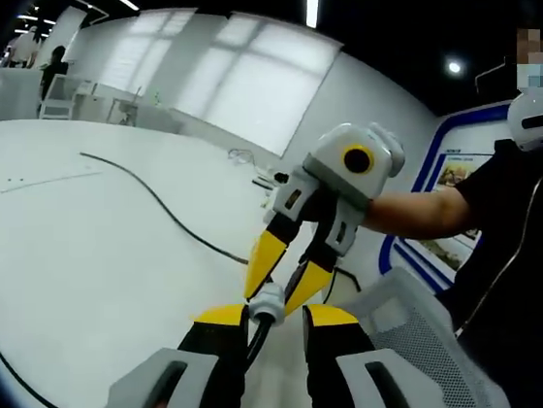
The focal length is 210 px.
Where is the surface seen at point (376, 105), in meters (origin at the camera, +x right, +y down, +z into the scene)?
(1.307, -1.250, 2.121)

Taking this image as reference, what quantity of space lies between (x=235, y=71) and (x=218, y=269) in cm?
271.8

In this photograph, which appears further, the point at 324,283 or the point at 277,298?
the point at 324,283

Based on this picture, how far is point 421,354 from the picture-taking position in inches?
5.99

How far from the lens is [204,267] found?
30.3 cm

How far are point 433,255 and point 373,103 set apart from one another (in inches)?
74.00

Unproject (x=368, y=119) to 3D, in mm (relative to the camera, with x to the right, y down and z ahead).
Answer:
(1187, -1055, 2169)

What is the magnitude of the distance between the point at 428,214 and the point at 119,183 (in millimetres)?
649

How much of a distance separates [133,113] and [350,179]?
10.262 feet

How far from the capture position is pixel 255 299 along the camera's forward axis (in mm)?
114

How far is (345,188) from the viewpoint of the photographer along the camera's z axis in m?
0.189

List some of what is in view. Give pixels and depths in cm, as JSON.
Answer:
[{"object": "large panes", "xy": [224, 85], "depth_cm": 231.9}]

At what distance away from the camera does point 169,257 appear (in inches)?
10.96

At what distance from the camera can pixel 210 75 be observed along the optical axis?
90.78 inches

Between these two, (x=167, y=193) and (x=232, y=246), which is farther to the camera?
(x=167, y=193)

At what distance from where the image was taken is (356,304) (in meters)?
0.294

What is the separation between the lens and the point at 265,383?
0.513 feet

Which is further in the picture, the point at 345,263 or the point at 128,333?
the point at 345,263
